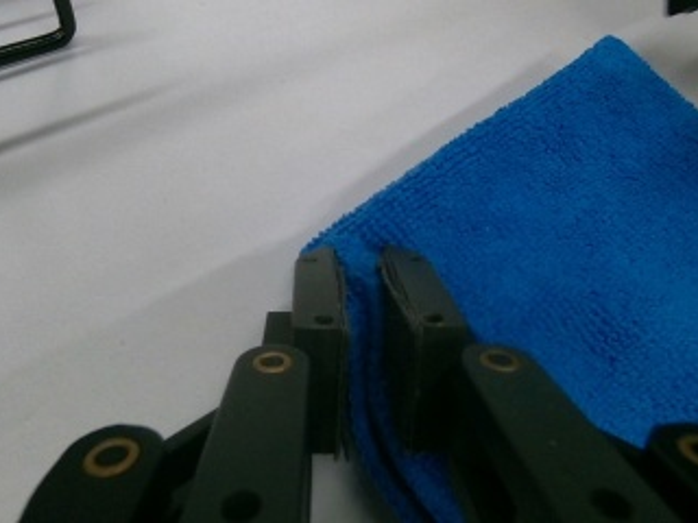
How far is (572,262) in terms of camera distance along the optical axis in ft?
0.36

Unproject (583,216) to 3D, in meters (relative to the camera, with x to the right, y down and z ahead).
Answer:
(0.055, -0.011, 0.117)

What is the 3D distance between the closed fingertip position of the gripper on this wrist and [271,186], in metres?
0.04

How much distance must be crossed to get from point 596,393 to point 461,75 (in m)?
0.12

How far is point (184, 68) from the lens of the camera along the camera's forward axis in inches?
5.41

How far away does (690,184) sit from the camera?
135 millimetres

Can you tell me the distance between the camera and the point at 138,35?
0.14 metres

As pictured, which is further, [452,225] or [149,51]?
[149,51]

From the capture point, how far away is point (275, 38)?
0.15m

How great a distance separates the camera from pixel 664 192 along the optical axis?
131 millimetres

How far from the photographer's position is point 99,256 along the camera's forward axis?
106 millimetres

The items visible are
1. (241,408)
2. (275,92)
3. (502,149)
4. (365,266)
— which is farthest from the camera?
(275,92)

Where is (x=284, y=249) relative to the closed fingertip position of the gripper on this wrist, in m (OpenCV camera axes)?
(-0.017, -0.011, 0.006)

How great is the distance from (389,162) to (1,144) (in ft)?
0.34

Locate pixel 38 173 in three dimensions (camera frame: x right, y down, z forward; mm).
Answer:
(-77, -22, 111)

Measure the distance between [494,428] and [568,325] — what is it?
0.05 meters

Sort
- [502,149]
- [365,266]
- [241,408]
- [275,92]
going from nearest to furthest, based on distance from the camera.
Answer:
[241,408] → [365,266] → [502,149] → [275,92]

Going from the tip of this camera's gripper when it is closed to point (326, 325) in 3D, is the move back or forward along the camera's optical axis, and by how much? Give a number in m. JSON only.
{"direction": "back", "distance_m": 0.041}

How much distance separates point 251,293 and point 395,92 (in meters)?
0.09

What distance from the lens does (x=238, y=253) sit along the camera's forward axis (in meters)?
0.12

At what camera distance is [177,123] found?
12.8 centimetres

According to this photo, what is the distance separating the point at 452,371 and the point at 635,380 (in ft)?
0.17

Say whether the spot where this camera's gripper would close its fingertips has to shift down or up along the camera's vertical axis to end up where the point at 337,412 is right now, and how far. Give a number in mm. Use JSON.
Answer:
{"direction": "down", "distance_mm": 17}

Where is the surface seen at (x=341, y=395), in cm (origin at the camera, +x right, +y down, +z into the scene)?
(-0.1, 2.2, 7.8)

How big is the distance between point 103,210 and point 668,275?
0.14 metres

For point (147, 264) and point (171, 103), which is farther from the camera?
point (171, 103)
